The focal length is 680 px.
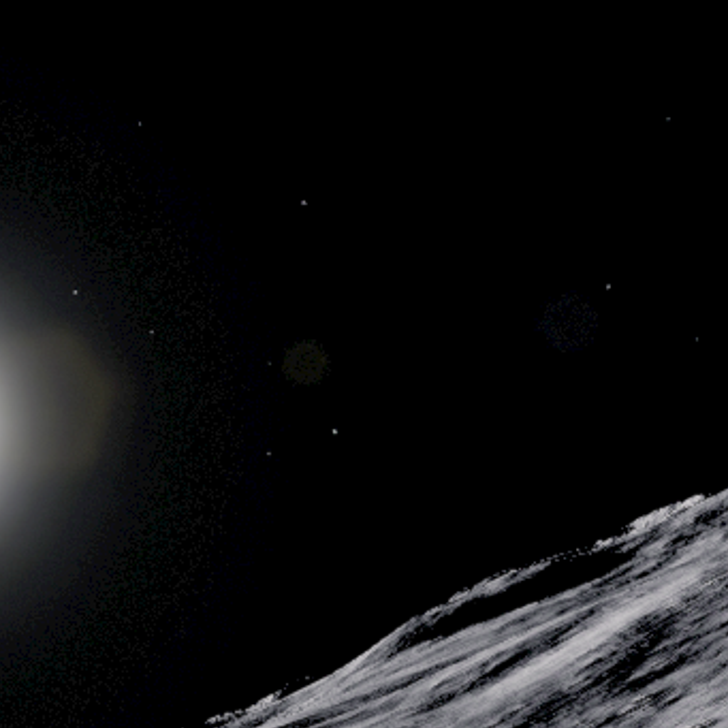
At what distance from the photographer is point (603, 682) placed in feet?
94.8

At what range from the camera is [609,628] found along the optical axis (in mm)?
41914

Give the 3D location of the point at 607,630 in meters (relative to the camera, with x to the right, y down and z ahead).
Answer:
(15.24, 16.53, 41.44)

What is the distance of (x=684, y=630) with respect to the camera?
31.2 metres

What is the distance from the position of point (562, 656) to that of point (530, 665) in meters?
5.66

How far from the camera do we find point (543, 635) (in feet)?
181

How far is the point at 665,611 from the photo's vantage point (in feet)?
124

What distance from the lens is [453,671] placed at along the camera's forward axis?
58.5 m

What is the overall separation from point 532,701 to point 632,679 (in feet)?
17.9

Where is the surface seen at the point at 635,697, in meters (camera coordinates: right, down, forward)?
(10.15, 12.34, 24.78)

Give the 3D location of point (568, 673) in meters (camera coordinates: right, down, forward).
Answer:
(10.30, 15.32, 33.36)

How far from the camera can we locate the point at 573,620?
55416 millimetres

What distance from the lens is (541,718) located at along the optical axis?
27.7 metres

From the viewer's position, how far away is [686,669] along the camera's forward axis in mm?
25489
